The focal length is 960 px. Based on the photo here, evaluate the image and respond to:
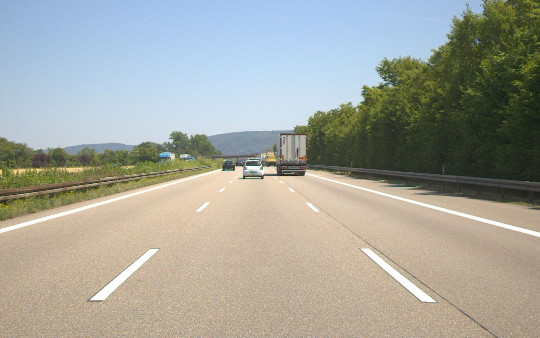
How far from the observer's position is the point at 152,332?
845 centimetres

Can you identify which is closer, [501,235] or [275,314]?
[275,314]

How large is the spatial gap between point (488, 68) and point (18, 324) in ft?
146

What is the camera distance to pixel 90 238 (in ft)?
59.3

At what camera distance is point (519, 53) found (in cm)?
4392

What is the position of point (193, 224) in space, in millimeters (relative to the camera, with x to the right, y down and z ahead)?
(-1713, 1358, 22242)

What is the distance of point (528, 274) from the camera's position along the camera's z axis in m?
12.8

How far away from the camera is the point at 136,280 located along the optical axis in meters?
12.0

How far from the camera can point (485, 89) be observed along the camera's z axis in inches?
1805

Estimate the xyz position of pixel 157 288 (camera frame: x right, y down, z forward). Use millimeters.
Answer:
(-1294, 1429, 11292)

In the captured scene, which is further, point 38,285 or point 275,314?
point 38,285

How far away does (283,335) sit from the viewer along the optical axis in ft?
27.3

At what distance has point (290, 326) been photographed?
8.81 m

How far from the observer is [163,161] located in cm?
7696

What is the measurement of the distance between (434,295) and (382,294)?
0.59 meters

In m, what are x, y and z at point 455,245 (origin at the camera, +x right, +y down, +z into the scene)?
(3.30, 1.40, 17.00)

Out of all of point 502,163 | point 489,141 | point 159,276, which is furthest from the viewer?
point 489,141

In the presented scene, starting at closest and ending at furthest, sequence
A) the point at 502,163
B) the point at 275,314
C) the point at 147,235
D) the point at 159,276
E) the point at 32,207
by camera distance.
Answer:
1. the point at 275,314
2. the point at 159,276
3. the point at 147,235
4. the point at 32,207
5. the point at 502,163

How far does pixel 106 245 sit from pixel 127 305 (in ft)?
22.4

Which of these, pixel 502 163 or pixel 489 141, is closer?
pixel 502 163

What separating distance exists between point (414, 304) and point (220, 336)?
2.74 meters

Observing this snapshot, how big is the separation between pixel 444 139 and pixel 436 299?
49.1 m

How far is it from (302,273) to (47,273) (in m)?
3.40
